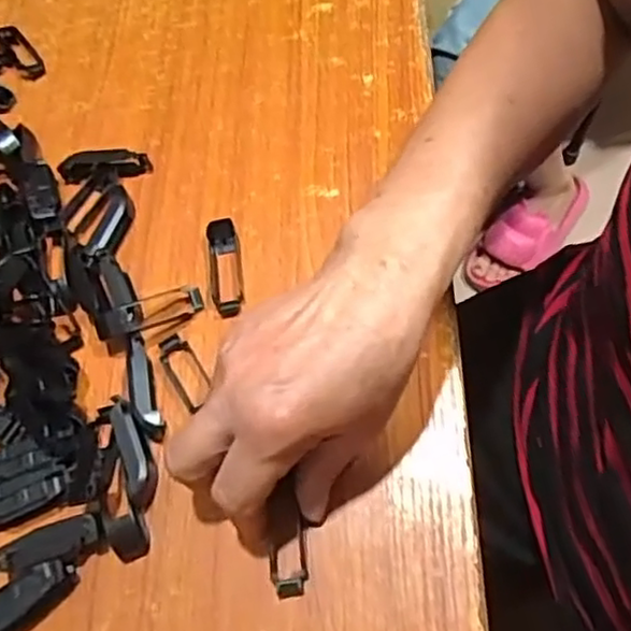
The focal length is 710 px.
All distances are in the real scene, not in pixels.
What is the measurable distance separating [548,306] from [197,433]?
0.255 metres

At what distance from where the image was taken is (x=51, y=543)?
35.7 cm

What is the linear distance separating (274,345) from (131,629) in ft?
0.501

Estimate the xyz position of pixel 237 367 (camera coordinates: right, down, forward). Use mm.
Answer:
(-32, 21, 304)

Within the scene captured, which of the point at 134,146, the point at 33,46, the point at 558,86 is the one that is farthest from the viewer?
the point at 33,46

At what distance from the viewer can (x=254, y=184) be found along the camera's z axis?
1.435 feet

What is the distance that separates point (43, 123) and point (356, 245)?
28.2 centimetres

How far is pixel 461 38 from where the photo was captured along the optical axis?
682 mm

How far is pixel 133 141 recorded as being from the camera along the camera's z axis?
1.527ft

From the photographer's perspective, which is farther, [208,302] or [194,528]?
[208,302]

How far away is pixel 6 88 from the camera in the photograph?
49.5 cm

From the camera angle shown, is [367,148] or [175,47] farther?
[175,47]

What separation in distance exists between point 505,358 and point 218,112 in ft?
0.860

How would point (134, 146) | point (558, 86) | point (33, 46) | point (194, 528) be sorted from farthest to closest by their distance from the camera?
1. point (33, 46)
2. point (134, 146)
3. point (194, 528)
4. point (558, 86)

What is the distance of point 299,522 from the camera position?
35.3 centimetres

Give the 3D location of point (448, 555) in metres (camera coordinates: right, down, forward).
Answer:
(0.062, 0.110, 0.335)

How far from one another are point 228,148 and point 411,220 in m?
0.184

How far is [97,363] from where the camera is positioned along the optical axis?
409 mm

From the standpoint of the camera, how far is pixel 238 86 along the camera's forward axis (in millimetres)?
467

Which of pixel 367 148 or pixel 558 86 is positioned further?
pixel 367 148

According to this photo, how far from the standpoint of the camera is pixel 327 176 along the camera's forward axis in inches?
16.93

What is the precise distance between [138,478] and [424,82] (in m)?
0.289

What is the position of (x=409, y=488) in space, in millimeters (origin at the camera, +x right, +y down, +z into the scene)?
(46, 83, 350)
